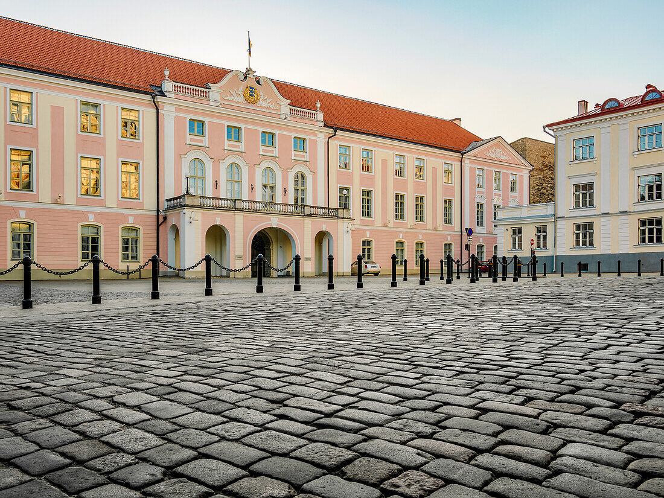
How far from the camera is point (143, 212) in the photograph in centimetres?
3331

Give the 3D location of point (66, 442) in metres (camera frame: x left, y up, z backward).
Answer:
(1.40, -1.02, -2.86)

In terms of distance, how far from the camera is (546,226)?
40594 mm

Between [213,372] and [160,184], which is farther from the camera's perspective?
[160,184]

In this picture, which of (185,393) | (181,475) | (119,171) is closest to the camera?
(181,475)

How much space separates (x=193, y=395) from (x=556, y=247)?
131ft

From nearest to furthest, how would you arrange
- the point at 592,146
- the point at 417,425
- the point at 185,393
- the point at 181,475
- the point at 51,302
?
the point at 181,475
the point at 417,425
the point at 185,393
the point at 51,302
the point at 592,146

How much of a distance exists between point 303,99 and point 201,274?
1830 cm

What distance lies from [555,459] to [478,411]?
2.59 feet

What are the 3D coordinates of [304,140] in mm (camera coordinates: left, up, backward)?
(2030, 7986, -40031)

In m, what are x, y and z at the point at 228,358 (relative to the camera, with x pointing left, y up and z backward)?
(0.99, -1.05, -5.17)

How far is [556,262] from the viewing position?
1547 inches

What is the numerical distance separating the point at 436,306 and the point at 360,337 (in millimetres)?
4439

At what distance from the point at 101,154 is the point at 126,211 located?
11.8 ft

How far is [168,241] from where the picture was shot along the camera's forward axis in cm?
3381

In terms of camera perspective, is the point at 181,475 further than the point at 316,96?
No

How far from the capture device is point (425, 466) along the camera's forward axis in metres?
2.50

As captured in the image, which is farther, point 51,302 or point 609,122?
point 609,122

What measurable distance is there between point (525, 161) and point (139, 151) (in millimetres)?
38307

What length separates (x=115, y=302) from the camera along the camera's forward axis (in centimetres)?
1244

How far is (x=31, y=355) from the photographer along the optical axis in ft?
18.0

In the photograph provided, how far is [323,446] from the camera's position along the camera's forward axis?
2.77 meters

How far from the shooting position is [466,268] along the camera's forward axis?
170 ft
